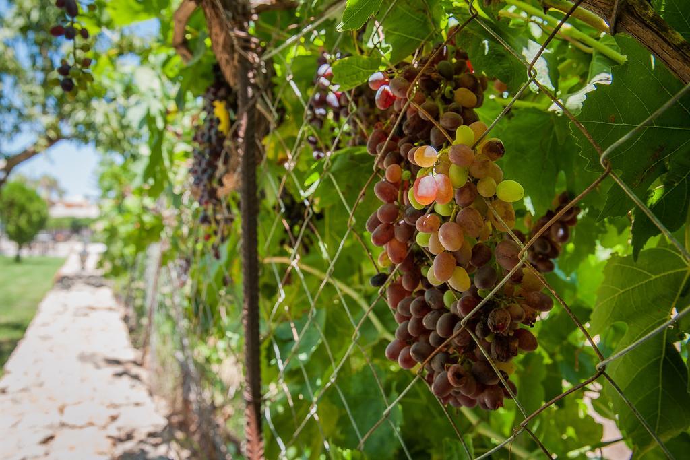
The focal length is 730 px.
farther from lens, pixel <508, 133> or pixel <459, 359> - Pixel <508, 133>.
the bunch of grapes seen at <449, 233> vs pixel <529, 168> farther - Pixel <529, 168>.
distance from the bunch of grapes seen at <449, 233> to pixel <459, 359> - 107 millimeters.
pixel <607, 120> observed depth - 505 millimeters.
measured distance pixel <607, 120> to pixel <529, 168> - 171 millimeters.
